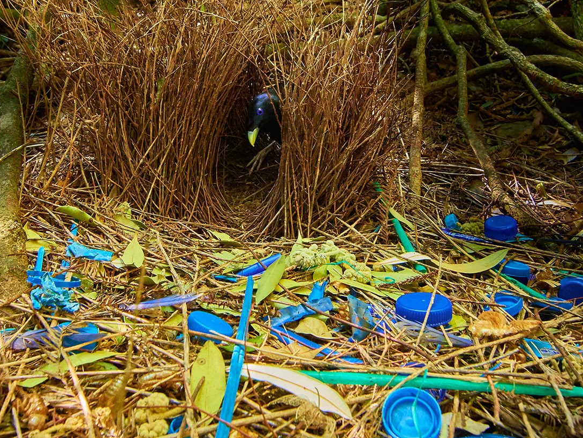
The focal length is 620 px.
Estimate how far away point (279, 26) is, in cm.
56.1
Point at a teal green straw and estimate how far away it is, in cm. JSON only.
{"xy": [441, 383], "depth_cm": 35.3}
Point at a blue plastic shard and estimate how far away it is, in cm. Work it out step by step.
Position in the image: (160, 302)
Edges: (120, 307), (201, 294)
Size in pixels = √((201 − 120)² + (307 − 294)²) = 82 px
Actual size ≈ 5.3 cm
Distance from the camera = focal length × actual size / size in pixels = 620 × 5.3 / 82 = 40.1 cm
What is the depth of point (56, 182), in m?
0.539
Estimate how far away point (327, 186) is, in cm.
52.5
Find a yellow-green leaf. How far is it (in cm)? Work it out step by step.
Position in the image: (207, 379)
Edges: (207, 413), (209, 341)
Size in pixels = √((209 − 207)² + (413 − 341)²) = 72 px
Actual size ≈ 4.0 cm
Distance from the camera = focal length × actual size / size in pixels = 620 × 4.0 / 72 = 34.4 cm
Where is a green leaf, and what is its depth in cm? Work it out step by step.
Position in the image: (476, 264)
Edges: (439, 267), (506, 255)
Size in pixels = √((506 − 439)² + (267 − 255)²) = 68 px
Actual size ≈ 5.1 cm
Distance from the camera = focal length × actual size / size in pixels = 620 × 5.1 / 68 = 46.5 cm
